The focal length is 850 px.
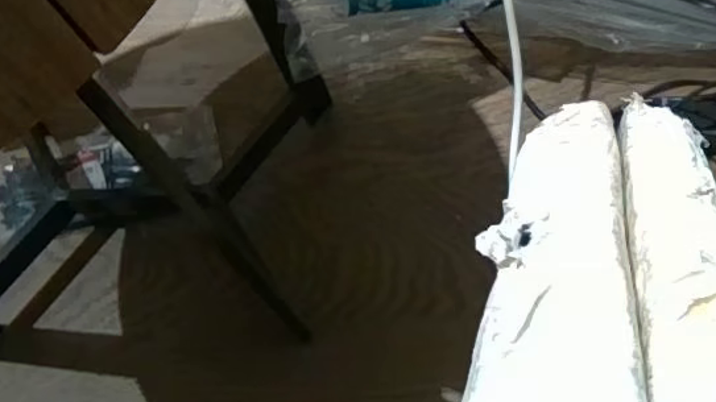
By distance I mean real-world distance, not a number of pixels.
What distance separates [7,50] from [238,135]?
1.741ft

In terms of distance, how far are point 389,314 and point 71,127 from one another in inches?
14.91

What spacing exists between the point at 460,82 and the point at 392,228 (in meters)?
0.160

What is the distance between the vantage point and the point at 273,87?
86.9cm

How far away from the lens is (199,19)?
923 millimetres

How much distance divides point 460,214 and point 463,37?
0.185 m

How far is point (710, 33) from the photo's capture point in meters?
0.734

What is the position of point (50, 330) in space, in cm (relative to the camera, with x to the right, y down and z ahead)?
(-26.5, 11.4, 83.4)

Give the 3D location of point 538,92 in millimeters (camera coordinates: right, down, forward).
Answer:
(172, -103, 793)

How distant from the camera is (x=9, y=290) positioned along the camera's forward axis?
85.3 centimetres

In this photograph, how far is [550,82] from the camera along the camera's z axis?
0.789m

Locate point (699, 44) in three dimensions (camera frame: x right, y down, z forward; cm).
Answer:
(31.5, -14.6, 74.2)

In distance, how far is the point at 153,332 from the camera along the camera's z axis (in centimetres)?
81.4

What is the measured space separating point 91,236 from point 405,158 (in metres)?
0.296

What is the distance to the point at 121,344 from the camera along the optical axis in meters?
0.817

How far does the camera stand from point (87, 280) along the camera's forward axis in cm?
84.0

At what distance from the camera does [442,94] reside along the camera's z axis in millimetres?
830
